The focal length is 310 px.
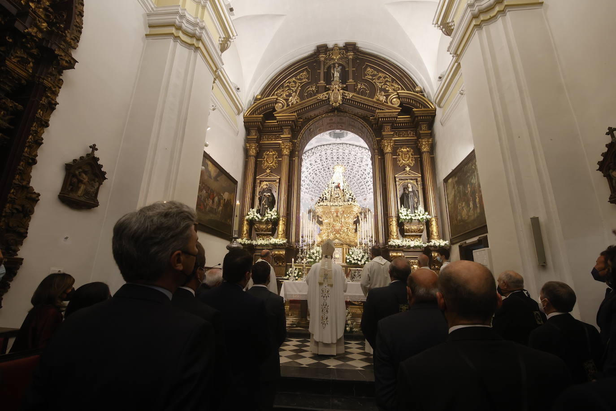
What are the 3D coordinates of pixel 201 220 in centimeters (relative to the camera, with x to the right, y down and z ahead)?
(-247, 35, 713)

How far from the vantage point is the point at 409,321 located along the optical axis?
5.84 ft

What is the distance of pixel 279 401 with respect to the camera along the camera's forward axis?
10.4 ft

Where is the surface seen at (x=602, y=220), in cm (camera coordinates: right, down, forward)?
(338, 18, 354)

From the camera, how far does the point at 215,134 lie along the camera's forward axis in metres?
8.49

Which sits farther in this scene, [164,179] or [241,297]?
[164,179]

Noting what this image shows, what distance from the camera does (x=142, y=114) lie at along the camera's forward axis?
4.66 m

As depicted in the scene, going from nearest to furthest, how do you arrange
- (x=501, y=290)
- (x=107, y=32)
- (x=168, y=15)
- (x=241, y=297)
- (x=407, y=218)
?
(x=241, y=297) → (x=501, y=290) → (x=107, y=32) → (x=168, y=15) → (x=407, y=218)

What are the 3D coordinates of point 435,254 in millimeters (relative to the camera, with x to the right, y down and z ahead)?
(3624, 1395, 8781)

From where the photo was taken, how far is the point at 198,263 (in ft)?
7.21

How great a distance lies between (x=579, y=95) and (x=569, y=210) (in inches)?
57.8

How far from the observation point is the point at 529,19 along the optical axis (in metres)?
4.43

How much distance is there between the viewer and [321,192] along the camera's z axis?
17094 mm

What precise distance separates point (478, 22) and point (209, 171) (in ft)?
20.4

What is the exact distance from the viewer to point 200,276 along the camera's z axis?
7.99 ft

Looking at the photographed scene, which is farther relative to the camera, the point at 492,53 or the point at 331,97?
the point at 331,97

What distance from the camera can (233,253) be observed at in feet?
7.01

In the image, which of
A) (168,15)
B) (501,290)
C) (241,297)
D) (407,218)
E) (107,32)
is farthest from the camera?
(407,218)

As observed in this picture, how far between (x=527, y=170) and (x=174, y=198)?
484 centimetres

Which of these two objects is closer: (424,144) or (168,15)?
(168,15)

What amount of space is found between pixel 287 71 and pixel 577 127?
9.86 metres

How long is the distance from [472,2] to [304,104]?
261 inches

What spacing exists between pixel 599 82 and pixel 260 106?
362 inches
